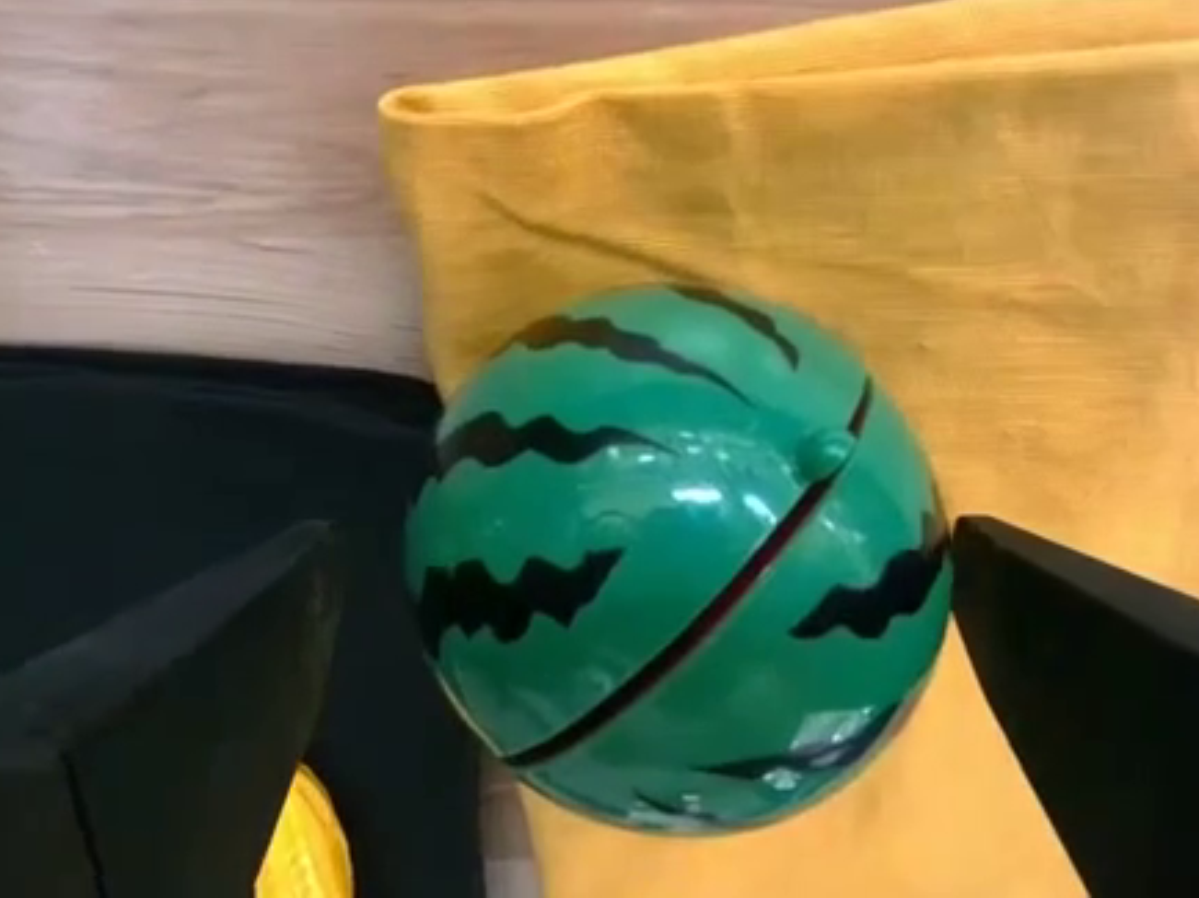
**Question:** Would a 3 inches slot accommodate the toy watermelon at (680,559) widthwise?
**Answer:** yes

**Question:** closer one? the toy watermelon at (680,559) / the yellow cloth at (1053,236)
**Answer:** the toy watermelon

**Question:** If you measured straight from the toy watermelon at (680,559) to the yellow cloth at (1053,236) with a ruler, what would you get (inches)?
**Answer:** 3.0 inches

